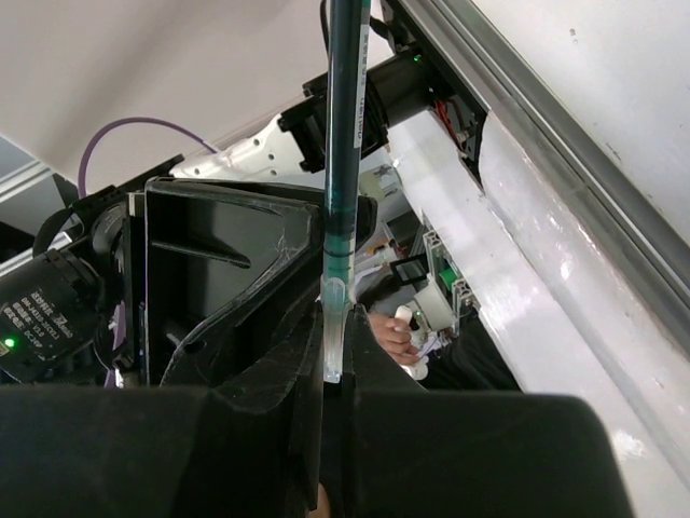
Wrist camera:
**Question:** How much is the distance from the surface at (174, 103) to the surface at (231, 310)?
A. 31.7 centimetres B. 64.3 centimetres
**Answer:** B

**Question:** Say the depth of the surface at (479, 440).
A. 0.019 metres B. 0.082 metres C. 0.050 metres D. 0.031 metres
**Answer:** D

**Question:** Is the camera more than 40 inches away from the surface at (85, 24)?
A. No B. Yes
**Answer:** A

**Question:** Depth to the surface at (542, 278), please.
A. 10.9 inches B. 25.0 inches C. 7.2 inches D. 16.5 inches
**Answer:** D

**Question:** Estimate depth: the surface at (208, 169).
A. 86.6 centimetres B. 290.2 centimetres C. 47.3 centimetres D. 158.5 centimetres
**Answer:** C

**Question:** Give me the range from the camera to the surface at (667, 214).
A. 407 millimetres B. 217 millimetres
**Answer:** B

